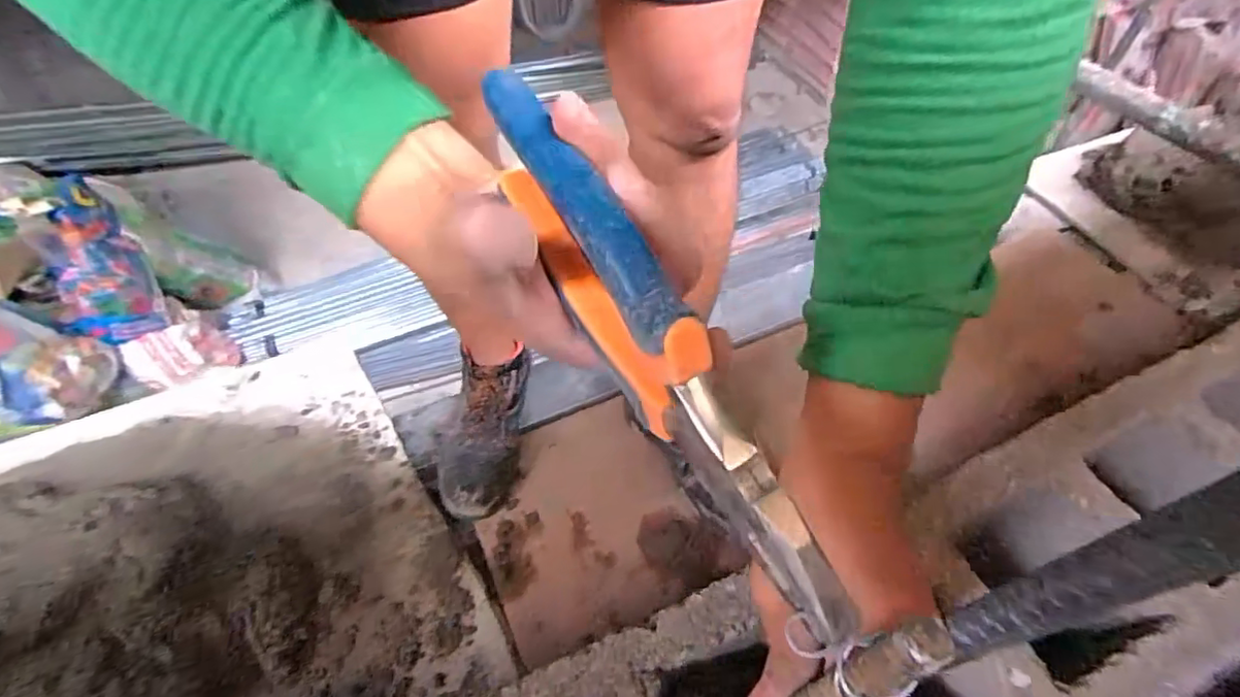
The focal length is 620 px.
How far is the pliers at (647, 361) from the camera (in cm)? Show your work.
Edge pixels: (485, 77), (839, 649)
True size across the line of sight ~ 22.5 cm
Size in the image = sqrt((839 - 485)**2 + (649 - 77)**2) = 673 px
Distance from the camera = focal length * true size / size in the image = 620 * 22.5 / 673 = 20.7 cm
